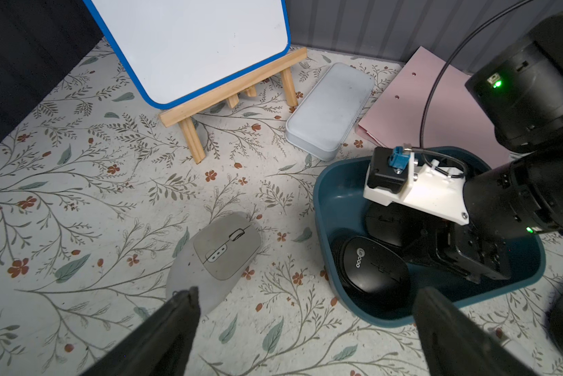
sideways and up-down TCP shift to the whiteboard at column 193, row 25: 122mm to the left, then 107mm up.
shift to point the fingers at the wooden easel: 144mm to the left, then 22mm up.
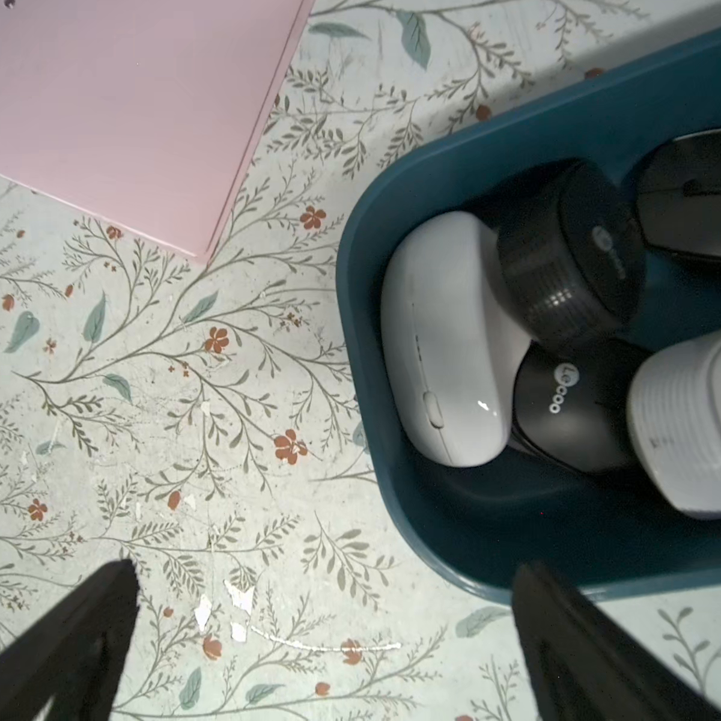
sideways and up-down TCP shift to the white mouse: 52mm to the right, then 15mm up.
